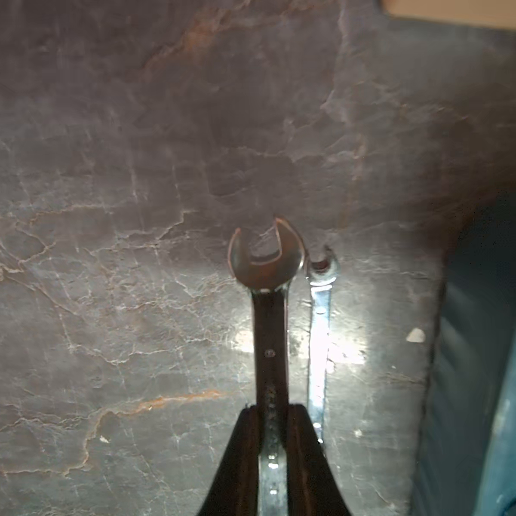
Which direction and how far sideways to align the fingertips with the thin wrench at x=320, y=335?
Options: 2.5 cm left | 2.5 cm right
2.5 cm right
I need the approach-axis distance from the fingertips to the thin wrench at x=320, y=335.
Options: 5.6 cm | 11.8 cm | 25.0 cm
5.6 cm
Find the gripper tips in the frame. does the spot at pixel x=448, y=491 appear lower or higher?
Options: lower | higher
lower
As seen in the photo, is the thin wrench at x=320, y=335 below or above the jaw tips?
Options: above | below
above
